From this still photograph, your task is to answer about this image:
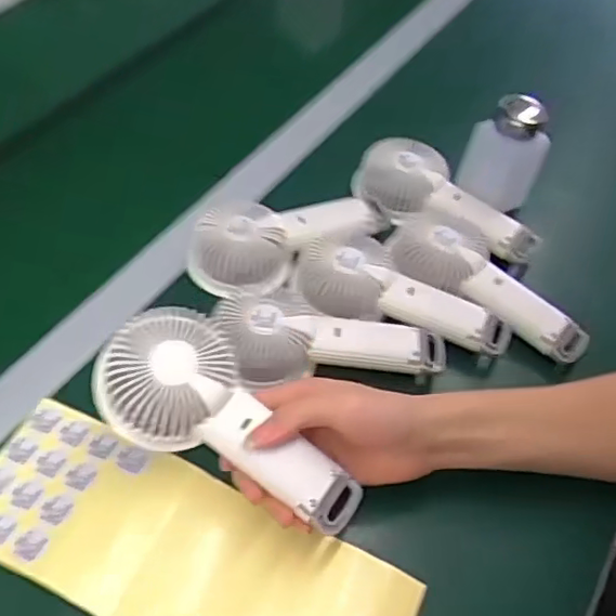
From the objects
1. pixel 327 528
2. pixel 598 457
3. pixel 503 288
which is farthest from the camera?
pixel 503 288

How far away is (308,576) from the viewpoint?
0.426m

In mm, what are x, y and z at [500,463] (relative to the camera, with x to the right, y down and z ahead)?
(129, 105, 443)

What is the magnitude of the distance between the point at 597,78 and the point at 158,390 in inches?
49.21

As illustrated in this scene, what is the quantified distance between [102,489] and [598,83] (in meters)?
1.273

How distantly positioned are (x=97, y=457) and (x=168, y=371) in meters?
0.112

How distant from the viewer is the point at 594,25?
4.092ft

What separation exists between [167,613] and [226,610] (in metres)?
0.036

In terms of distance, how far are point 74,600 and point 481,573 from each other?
27.6 centimetres

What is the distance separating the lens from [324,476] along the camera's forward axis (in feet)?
1.306

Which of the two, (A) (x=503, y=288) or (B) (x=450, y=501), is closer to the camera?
(B) (x=450, y=501)

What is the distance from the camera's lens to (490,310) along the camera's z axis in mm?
544

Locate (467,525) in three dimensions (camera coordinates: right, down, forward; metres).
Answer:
(0.118, 0.162, 0.489)

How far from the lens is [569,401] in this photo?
0.455 metres

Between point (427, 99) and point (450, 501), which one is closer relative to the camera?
point (450, 501)

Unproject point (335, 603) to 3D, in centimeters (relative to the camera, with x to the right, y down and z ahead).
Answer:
(1.7, 18.8, 41.8)

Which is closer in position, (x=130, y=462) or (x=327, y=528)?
(x=327, y=528)

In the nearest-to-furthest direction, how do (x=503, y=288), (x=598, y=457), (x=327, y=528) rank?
(x=327, y=528) < (x=598, y=457) < (x=503, y=288)

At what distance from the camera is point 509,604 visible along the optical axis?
455 millimetres

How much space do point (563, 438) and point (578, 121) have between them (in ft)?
3.582

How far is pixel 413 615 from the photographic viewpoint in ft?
1.369

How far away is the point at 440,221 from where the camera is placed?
1.915ft

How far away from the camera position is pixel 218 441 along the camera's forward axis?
0.395m
